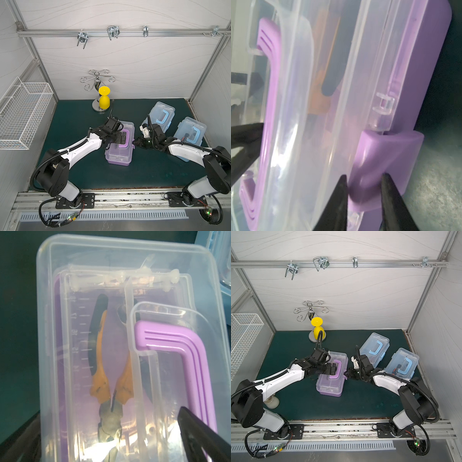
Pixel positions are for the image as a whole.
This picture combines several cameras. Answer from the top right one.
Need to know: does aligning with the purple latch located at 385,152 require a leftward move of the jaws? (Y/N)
N
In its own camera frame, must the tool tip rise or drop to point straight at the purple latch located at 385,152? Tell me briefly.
It's up.
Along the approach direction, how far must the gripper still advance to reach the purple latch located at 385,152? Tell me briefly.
Roughly 0.4 in ahead of the tips.
